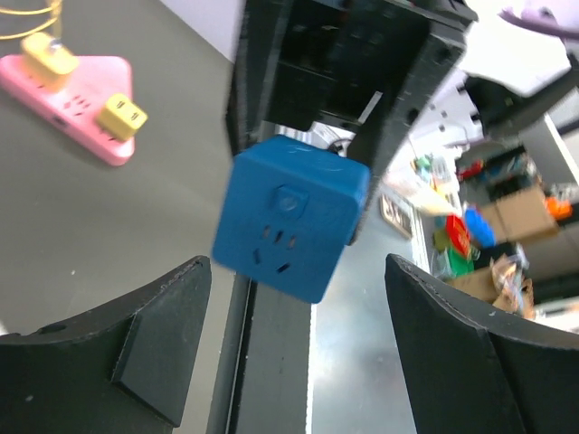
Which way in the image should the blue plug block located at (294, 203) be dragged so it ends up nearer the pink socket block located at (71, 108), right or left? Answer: left
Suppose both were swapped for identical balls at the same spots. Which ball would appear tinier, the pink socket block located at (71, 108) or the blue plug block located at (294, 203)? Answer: the pink socket block
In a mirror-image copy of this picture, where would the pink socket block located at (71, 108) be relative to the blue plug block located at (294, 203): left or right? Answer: right
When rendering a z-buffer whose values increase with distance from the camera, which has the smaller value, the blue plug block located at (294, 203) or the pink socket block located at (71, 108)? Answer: the blue plug block
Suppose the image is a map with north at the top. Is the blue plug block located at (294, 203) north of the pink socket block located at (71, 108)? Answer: no
